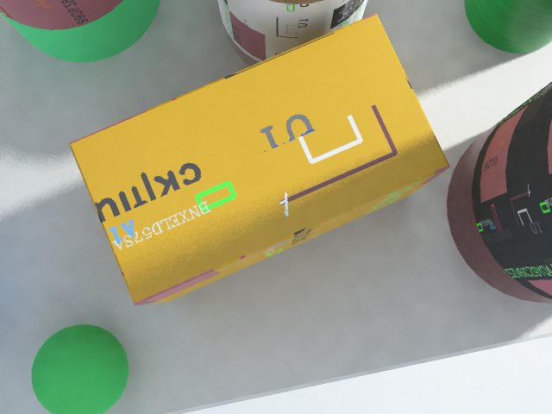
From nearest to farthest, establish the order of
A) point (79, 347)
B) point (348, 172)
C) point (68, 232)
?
point (348, 172) < point (79, 347) < point (68, 232)

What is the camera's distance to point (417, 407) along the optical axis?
1.077 meters

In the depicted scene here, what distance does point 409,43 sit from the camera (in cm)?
31.8

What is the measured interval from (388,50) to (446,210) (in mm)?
98

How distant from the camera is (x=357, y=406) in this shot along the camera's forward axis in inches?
42.40

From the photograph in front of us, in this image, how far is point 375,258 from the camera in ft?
1.000

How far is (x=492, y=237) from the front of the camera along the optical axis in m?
0.254

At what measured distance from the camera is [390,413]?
42.34 inches

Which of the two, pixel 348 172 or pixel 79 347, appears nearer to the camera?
pixel 348 172

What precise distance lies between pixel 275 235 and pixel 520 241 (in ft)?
0.282

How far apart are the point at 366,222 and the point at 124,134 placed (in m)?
0.125

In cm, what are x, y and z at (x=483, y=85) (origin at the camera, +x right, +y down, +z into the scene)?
(10.0, -5.8, 31.5)

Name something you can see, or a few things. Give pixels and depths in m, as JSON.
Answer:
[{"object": "box", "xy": [258, 161], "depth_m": 0.235}]

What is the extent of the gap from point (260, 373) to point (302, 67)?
14.1 cm

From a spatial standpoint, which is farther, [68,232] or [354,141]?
[68,232]

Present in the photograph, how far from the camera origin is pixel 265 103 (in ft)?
0.780

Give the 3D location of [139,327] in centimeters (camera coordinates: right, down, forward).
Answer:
(-6.3, 5.5, 30.1)

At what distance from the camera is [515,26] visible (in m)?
0.290
